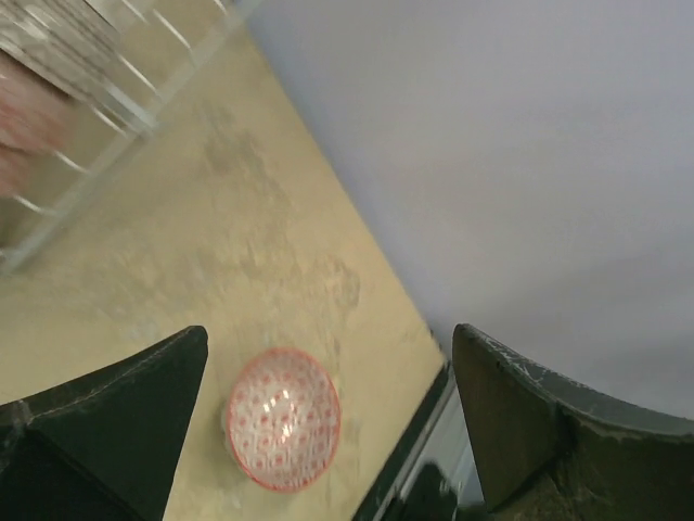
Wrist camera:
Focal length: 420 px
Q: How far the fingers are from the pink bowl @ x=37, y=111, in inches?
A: That's about 8.4 in.
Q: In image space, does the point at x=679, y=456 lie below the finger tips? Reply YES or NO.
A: YES.
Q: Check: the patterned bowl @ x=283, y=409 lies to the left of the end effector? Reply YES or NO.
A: YES
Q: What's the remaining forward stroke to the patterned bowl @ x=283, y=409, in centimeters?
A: Something like 8.4 cm.
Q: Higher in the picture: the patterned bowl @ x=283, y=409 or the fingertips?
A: In the picture, the fingertips appear higher than the patterned bowl @ x=283, y=409.
